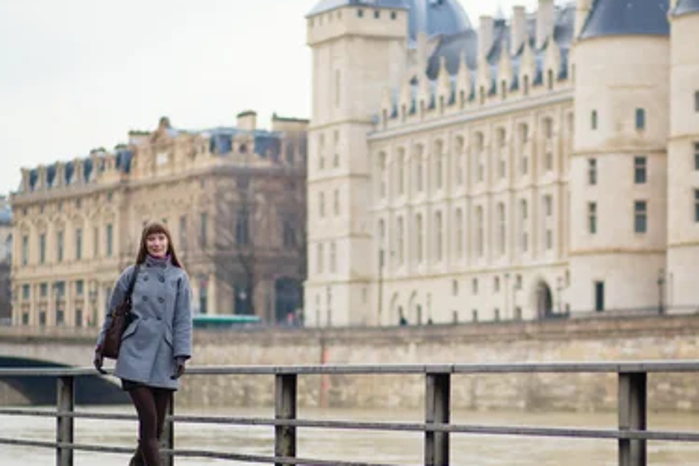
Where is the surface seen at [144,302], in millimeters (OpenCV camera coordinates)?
(-1243, 421, 14861)

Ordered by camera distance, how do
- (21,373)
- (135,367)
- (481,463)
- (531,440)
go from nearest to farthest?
(135,367), (21,373), (481,463), (531,440)

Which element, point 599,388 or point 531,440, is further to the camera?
point 599,388

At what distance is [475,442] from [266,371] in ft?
123

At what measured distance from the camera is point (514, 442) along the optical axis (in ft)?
173

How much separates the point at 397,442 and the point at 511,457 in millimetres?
8727

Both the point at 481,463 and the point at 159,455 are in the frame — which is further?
the point at 481,463

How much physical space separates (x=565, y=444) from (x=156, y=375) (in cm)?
3814

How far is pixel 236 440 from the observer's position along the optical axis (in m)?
53.1

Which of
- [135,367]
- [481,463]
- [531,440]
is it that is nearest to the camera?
[135,367]

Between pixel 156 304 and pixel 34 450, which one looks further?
pixel 34 450

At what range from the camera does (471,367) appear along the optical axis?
1249 cm

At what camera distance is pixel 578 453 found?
1811 inches

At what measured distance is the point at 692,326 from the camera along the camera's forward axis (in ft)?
246

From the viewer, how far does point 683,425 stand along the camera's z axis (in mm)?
60951

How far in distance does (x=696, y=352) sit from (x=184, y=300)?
200 feet

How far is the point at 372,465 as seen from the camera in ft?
43.5

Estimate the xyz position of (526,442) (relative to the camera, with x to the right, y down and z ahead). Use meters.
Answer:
(3.89, 4.62, 53.60)

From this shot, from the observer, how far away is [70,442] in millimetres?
16357

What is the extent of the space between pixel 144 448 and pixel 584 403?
2488 inches

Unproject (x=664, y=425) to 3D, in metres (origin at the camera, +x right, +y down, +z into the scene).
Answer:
(8.26, 5.05, 63.70)

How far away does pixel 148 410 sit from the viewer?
1479 cm

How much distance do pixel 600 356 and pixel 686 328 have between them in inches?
198
